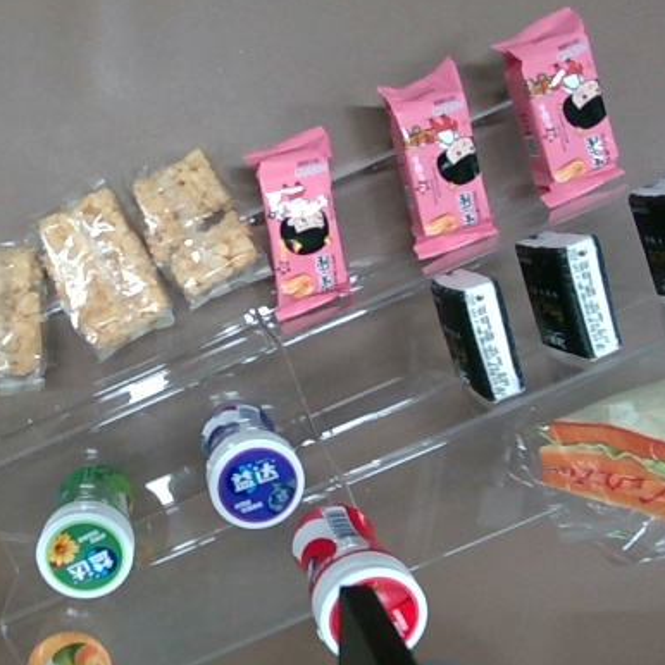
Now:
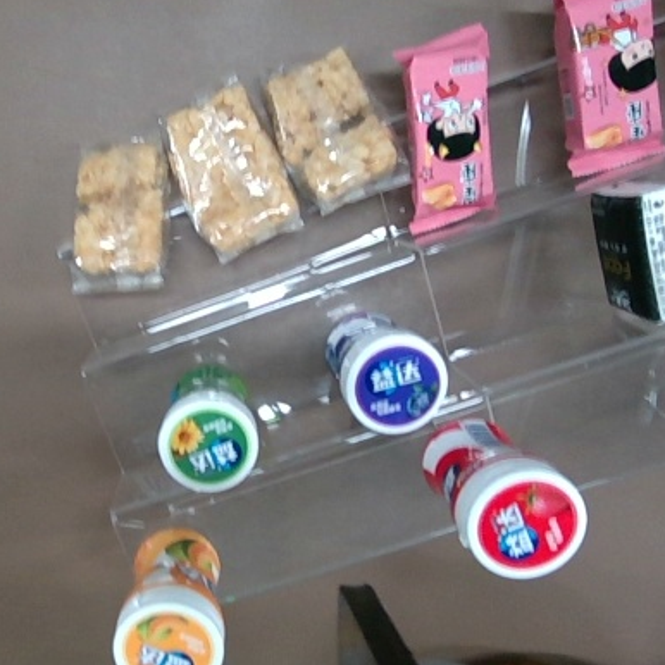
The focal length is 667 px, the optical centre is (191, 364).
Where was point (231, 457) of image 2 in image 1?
[107, 564]
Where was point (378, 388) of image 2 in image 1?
[239, 488]
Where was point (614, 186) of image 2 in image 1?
[449, 274]
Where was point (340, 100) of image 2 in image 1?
[200, 199]
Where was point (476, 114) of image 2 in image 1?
[323, 210]
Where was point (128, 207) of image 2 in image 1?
[5, 312]
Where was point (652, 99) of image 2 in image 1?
[478, 189]
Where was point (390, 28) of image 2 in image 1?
[245, 126]
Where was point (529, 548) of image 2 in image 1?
hidden
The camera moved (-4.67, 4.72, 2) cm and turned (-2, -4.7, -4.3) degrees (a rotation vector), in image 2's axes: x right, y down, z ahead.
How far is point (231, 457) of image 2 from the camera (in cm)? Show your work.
Same point in image 1: (107, 564)
Lens distortion: small
Without the rotation = (107, 564) rotated by (2, 4.7, 4.3) degrees = (149, 533)
Parallax in x = 149 - 231 = -82 px
Pixels from centre = 149 - 191 = -42 px
Depth = (focal length × move right - pixels from centre × move ahead) / parallax = (667 × (-4.67) - (-42) × 2) / (-82) = (-3114.89 - (-84)) / (-82) = -3030.89 / (-82) = 37.0 cm
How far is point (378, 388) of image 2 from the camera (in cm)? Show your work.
Same point in image 1: (239, 488)
Lens distortion: small
Without the rotation = (239, 488) rotated by (2, 4.7, 4.3) degrees = (285, 470)
Parallax in x = 285 - 378 = -93 px
Pixels from centre = 285 - 191 = 94 px
Depth = (focal length × move right - pixels from centre × move ahead) / parallax = (667 × (-4.67) - 94 × 2) / (-93) = (-3114.89 - 188) / (-93) = -3302.89 / (-93) = 35.5 cm
